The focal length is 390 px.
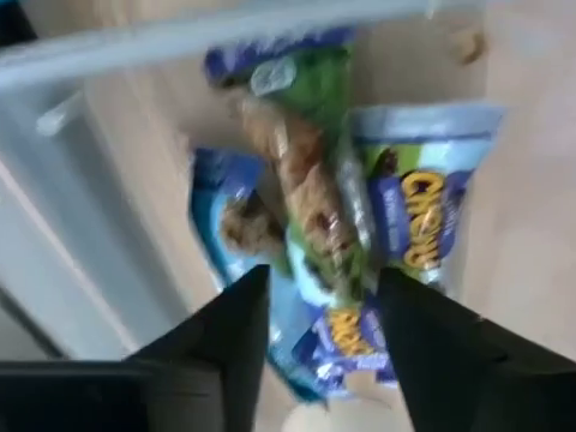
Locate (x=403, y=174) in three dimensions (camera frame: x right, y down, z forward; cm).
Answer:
(2.9, -1.0, 9.8)

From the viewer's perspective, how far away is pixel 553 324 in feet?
0.647

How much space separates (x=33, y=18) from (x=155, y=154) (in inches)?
2.20

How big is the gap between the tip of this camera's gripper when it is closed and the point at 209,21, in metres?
0.086

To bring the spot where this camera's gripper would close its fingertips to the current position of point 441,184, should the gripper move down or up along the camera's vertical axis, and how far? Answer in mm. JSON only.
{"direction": "up", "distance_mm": 28}

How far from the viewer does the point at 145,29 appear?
0.123 m

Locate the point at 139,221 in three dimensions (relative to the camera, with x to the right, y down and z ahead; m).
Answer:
(-0.064, 0.002, 0.171)

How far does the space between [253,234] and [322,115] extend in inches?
1.48

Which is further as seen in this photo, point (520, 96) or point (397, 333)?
point (520, 96)

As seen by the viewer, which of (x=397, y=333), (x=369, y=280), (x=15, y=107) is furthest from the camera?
(x=15, y=107)

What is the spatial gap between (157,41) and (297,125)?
0.060 m

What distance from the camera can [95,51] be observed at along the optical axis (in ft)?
0.422

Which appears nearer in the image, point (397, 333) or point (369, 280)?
point (397, 333)

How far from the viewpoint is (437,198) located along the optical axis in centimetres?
9.9

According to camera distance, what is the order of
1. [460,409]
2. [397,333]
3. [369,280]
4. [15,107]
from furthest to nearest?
[15,107]
[369,280]
[397,333]
[460,409]

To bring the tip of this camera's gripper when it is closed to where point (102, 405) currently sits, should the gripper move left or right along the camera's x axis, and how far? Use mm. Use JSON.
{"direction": "left", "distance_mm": 29}

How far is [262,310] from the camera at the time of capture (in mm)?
86

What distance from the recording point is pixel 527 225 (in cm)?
16.2

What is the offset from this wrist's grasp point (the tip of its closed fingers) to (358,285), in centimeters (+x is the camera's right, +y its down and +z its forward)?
(0.8, 0.0, 0.3)

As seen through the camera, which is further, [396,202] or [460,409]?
[396,202]

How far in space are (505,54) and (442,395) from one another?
110 millimetres

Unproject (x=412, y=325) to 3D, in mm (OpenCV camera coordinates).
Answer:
(26, 23, 80)

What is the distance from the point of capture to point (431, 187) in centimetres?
9.8

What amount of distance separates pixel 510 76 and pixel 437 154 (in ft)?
0.193

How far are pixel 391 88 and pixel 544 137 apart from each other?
0.062m

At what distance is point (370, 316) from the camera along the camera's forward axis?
121mm

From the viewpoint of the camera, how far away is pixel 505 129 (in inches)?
5.41
